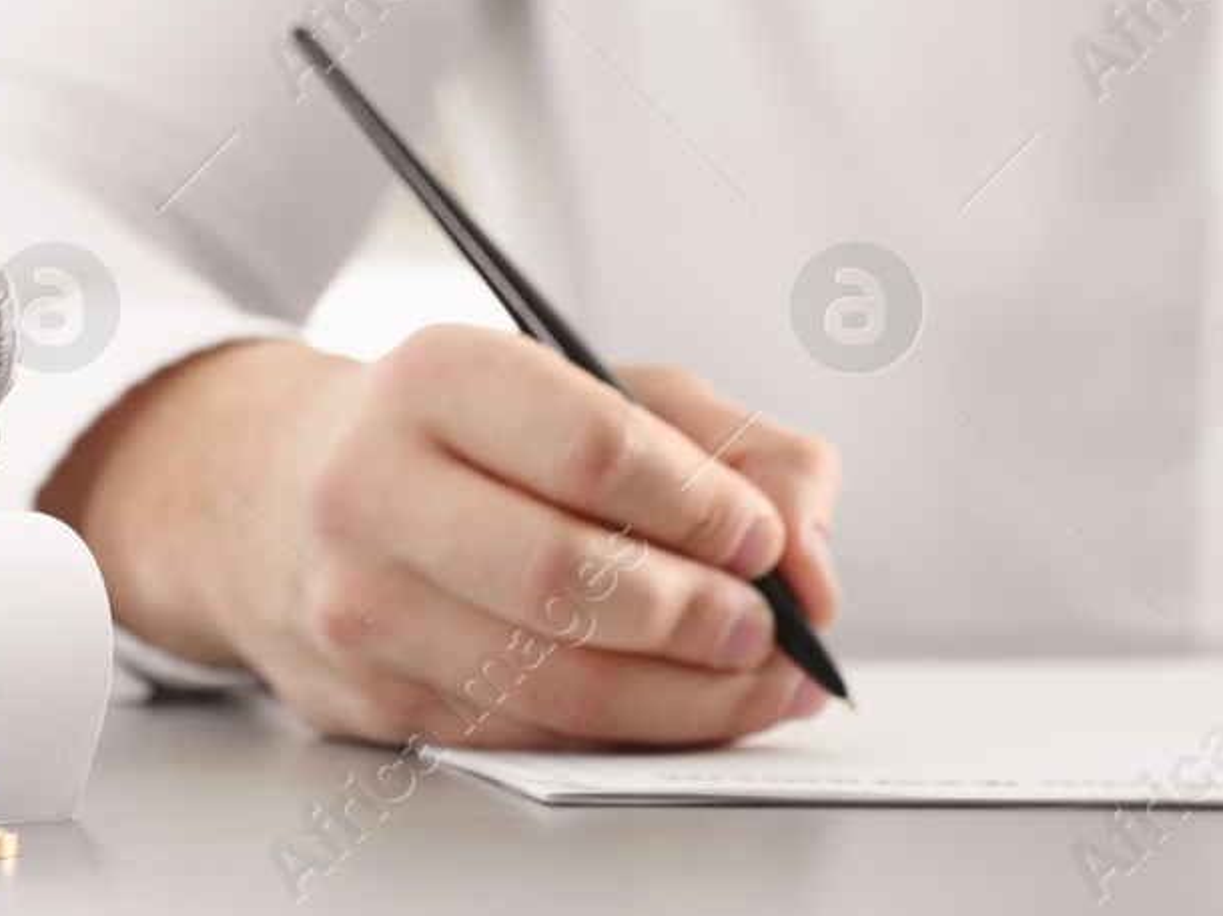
1. distance camera the black pen near x=548, y=325
0.99 meters
2. Depth ordering question: the surface at x=95, y=421 in front of the surface at x=560, y=77 relative to the camera?
Yes
3. Give me the depth of the surface at x=1079, y=325.
1.32 meters
4. I need to know if the surface at x=269, y=49 is closer than 0.5 meters to the camera.
No
